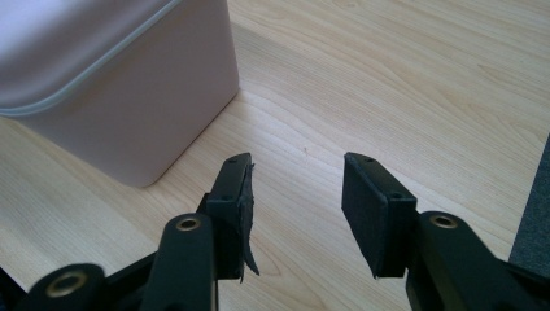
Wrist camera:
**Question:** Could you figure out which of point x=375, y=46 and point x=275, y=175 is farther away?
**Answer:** Point x=375, y=46.

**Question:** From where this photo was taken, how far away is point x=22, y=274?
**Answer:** Roughly 22.1 cm.

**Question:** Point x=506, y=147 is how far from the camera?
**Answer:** Roughly 25.7 cm.

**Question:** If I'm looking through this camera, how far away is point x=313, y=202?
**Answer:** Roughly 24.0 cm.

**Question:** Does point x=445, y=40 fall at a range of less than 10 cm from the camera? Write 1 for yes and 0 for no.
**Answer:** 0

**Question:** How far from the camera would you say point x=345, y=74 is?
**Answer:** Roughly 29.5 cm.

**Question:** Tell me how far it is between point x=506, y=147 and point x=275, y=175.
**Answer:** Roughly 21.4 cm.

